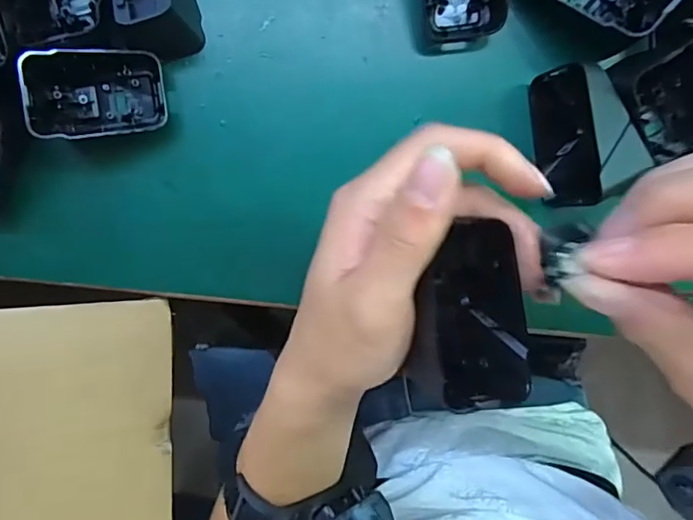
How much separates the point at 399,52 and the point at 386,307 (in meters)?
0.17

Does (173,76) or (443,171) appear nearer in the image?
(443,171)

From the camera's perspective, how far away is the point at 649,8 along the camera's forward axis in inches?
10.39

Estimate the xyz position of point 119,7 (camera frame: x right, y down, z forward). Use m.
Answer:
(-0.113, -0.126, 0.239)

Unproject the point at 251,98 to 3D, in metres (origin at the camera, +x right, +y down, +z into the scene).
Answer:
(-0.054, -0.092, 0.285)

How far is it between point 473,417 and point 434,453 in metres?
0.04

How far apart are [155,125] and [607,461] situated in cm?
40.8

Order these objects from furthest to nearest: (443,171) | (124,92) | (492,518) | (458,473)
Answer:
(458,473), (492,518), (124,92), (443,171)

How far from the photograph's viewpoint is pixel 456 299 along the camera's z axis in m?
0.23

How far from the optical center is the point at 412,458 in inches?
15.18

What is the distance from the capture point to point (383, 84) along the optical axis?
0.29 meters

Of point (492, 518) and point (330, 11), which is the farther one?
point (492, 518)

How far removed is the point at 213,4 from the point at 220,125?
0.07 meters

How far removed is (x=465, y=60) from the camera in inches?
11.45

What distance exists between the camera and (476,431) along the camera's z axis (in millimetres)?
397

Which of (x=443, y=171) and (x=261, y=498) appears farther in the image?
(x=261, y=498)

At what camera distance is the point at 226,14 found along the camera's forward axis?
0.28 meters

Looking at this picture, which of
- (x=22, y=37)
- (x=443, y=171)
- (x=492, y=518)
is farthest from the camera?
(x=492, y=518)

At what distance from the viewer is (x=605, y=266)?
0.16 metres

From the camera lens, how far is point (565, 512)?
1.165 feet

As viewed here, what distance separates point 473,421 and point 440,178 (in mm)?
279

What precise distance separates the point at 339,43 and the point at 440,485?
0.28 m

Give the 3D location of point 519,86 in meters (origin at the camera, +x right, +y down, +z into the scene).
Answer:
(0.093, -0.096, 0.290)
